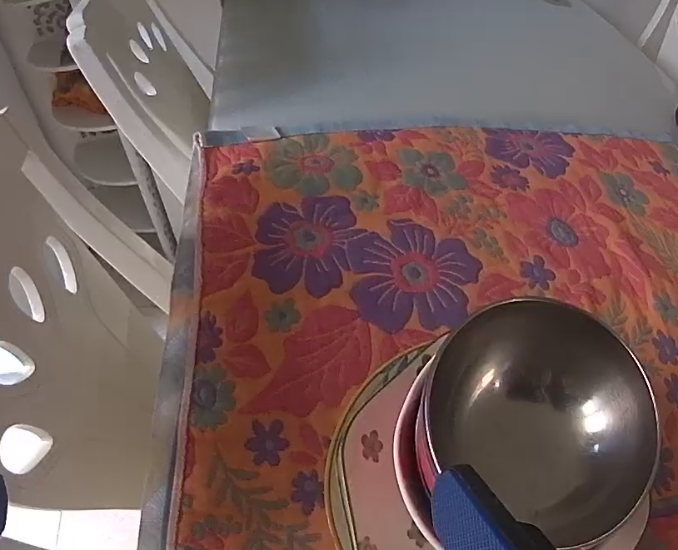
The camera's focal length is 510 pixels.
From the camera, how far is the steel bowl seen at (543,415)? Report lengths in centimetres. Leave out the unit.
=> 23.2
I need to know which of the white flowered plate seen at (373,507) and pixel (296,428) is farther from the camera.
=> pixel (296,428)
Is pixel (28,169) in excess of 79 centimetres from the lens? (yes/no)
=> no
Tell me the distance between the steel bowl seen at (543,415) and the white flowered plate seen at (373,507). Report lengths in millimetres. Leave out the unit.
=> 101
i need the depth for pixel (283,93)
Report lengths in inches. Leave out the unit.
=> 24.4
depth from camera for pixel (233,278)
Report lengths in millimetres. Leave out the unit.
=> 404
